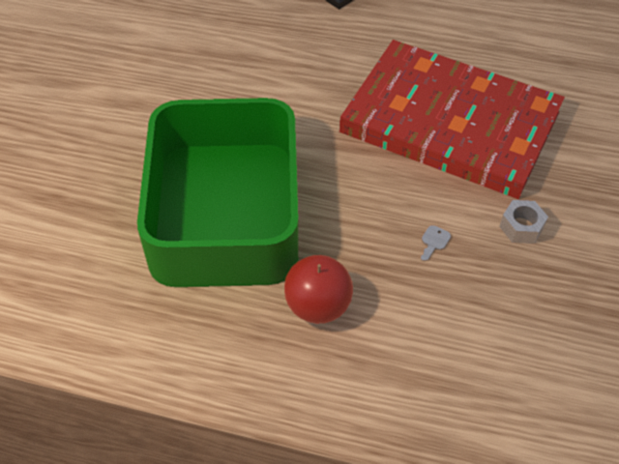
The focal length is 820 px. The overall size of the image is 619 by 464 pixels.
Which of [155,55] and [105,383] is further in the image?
[155,55]

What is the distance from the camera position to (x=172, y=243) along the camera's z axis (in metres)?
0.740

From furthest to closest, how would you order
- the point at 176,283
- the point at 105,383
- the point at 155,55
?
the point at 155,55, the point at 176,283, the point at 105,383

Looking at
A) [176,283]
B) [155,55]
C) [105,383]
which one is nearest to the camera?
[105,383]

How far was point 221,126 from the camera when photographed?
87.1cm

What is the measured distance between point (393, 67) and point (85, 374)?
48.1 cm

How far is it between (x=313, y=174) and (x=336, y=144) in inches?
1.95

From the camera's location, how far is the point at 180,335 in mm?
761

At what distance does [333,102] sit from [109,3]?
1.096ft

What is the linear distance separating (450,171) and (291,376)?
0.953 ft

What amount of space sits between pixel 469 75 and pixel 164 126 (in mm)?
348

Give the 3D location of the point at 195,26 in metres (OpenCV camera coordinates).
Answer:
(-0.141, -0.256, 1.018)

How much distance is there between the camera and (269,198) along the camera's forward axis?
853 mm

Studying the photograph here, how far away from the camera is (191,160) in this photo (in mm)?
884

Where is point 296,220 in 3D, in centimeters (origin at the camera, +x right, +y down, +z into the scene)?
(-1.2, -1.0, 75.5)

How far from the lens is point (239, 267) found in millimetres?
767

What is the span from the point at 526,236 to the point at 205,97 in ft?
1.290

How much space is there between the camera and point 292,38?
1.005 m

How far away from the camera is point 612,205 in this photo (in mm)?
854

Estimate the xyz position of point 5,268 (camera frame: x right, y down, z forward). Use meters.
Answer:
(-0.301, 0.036, 0.804)

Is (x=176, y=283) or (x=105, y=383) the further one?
(x=176, y=283)

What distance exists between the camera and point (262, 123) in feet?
2.854
